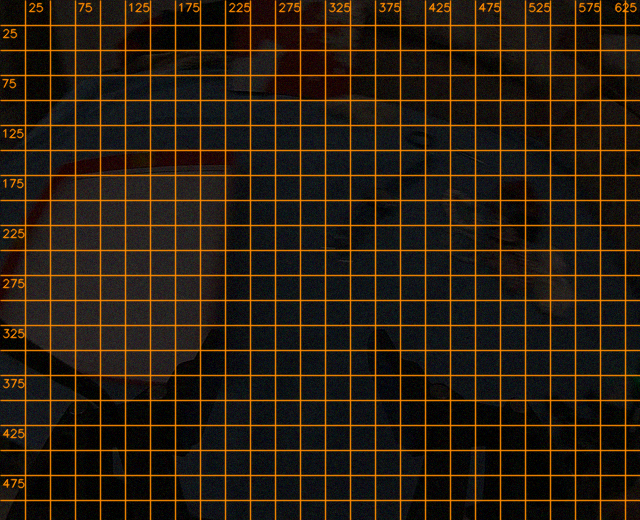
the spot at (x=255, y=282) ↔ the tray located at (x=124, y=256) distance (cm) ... 13.1
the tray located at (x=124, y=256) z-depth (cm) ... 22.5
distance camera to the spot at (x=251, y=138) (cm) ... 37.9
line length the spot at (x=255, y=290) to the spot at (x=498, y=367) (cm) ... 24.4
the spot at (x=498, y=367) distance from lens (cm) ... 22.6
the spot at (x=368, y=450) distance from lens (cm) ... 17.5
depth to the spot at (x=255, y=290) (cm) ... 24.0
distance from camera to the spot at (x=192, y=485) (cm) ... 13.9
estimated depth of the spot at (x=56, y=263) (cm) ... 20.4
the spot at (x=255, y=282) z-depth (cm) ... 24.4
